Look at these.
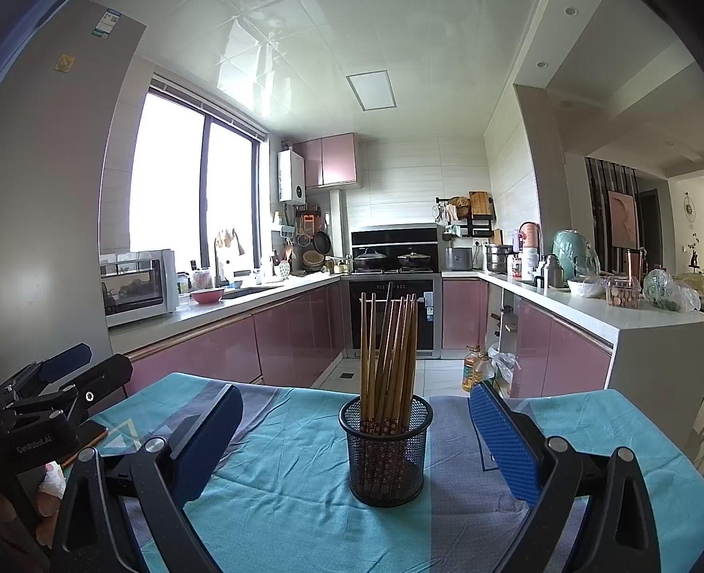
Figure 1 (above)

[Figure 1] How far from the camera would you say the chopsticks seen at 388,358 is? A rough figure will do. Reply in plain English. The chopsticks seen at 388,358 appears at a camera distance of 0.3 m.
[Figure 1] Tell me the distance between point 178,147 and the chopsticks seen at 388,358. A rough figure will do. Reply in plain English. The distance from point 178,147 to the chopsticks seen at 388,358 is 1.9 m.
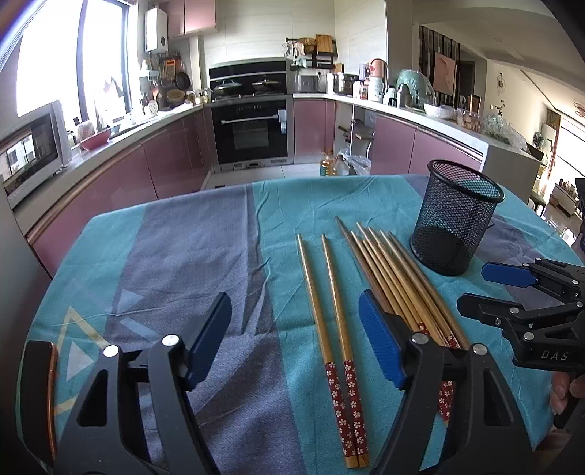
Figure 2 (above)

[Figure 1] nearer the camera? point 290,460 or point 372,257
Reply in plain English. Of point 372,257 and point 290,460, the one nearer the lens is point 290,460.
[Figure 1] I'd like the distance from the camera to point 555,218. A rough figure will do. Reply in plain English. The range from the camera to point 555,218 is 1.4 m.
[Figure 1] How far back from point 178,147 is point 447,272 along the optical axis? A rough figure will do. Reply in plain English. Taking point 178,147 as the reference, point 447,272 is farther away by 0.9 m.
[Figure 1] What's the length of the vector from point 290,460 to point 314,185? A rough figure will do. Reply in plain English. As the crow flies, point 290,460 to point 314,185 is 2.8 m.
